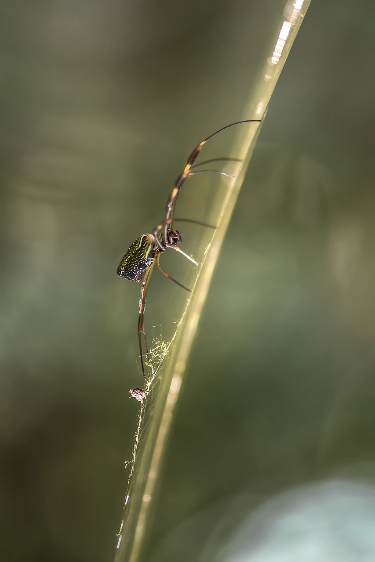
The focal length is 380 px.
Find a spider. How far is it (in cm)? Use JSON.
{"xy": [164, 238], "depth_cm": 12.1}
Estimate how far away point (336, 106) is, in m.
0.095
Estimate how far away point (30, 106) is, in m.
0.114
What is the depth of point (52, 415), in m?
0.128
